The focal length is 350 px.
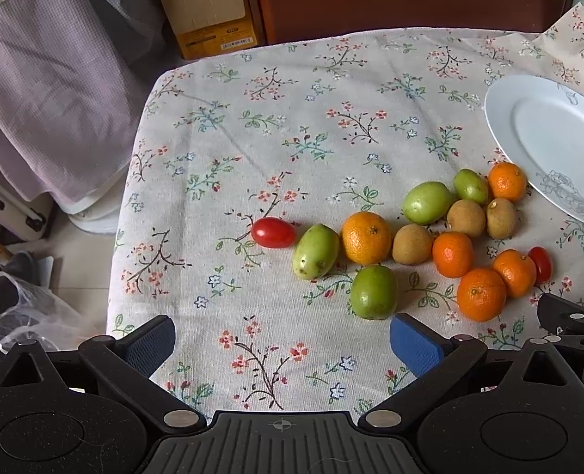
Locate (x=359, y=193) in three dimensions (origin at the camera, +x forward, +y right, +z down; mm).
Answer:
(256, 51, -33)

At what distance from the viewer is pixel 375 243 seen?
20.7 cm

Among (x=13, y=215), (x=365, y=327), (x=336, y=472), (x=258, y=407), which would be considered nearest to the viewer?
(x=336, y=472)

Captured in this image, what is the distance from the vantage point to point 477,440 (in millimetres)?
50

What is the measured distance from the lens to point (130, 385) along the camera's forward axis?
70mm

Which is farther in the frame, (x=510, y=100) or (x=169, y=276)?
(x=510, y=100)

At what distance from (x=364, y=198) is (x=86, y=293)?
1.981 ft

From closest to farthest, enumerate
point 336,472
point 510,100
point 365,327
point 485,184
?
point 336,472, point 365,327, point 485,184, point 510,100

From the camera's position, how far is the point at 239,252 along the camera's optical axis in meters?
0.240

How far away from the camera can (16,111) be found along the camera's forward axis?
379 millimetres

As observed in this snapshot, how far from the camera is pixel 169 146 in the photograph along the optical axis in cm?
30.0

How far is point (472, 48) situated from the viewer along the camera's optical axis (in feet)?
1.132

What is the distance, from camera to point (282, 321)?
21.1 centimetres

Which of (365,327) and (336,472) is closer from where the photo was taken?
(336,472)

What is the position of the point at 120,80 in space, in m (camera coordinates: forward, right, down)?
(0.431, -0.255, -0.234)

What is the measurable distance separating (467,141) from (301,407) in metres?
0.254

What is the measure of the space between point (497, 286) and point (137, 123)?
21.27 inches

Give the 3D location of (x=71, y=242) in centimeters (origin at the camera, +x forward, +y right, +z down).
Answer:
(67.4, -50.3, 1.4)

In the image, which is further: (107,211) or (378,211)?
(107,211)

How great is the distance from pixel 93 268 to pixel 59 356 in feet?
2.138

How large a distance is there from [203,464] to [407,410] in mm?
43

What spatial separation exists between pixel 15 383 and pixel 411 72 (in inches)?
15.47

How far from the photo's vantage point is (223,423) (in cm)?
5.8
